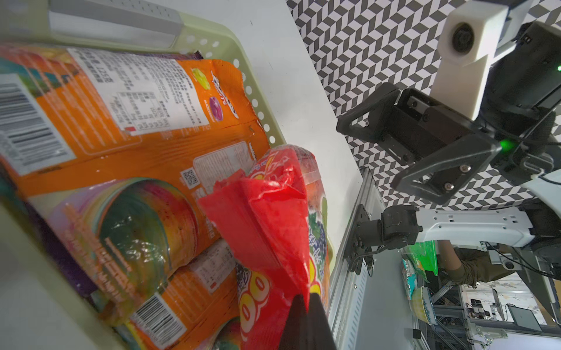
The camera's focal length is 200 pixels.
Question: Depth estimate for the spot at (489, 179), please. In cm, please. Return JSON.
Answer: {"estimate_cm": 59.5}

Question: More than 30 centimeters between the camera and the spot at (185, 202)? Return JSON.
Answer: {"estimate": false}

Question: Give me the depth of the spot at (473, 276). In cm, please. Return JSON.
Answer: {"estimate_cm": 104.8}

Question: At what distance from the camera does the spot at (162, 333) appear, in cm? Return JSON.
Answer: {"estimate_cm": 12.7}

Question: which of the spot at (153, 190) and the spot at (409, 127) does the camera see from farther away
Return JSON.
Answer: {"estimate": "spot at (409, 127)"}

